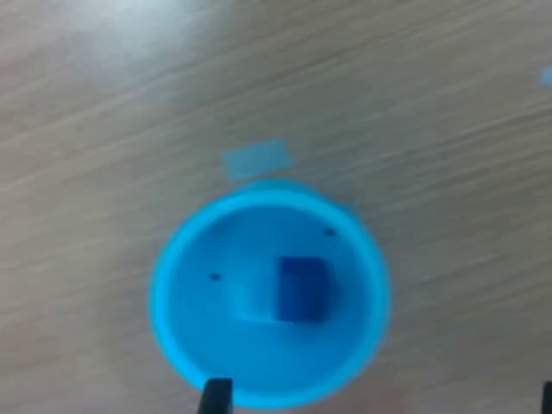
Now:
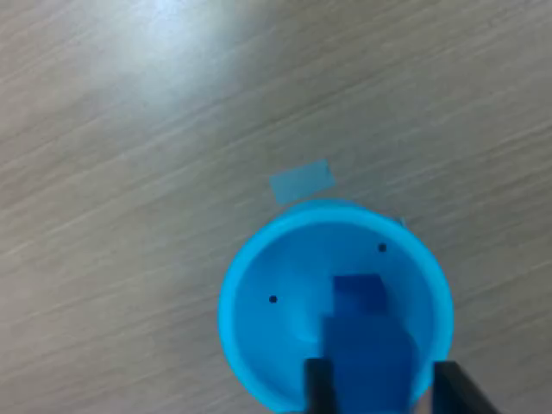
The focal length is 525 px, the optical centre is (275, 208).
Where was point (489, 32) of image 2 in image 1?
[458, 20]
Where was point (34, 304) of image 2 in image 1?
out of view
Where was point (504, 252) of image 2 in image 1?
[452, 244]
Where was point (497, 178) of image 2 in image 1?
[452, 171]
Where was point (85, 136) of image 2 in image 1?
[32, 93]
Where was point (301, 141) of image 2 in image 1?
[259, 117]
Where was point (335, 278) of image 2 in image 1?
[280, 259]
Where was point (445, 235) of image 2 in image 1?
[396, 224]
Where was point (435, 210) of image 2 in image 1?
[389, 198]
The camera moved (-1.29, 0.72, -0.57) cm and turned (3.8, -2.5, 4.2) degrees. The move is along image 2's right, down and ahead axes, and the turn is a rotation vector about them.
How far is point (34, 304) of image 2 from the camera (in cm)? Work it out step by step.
Match in image 1: out of view, so can't triangulate
Depth by eye ≈ 31.1 cm
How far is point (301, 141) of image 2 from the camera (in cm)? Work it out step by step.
Match in image 1: (259, 117)
Lens distortion: small
Corrected for the turn = (259, 117) rotated by (-3.8, 2.5, -4.2) degrees = (277, 153)
Disparity in x = 277 - 301 = -24 px
Pixels from centre = 277 - 275 = 2 px
Depth = (focal length × move right - pixels from centre × move ahead) / disparity = (525 × (-1.29) - 2 × (-0.57)) / (-24) = (-677.25 - (-1.14)) / (-24) = -676.11 / (-24) = 28.2 cm
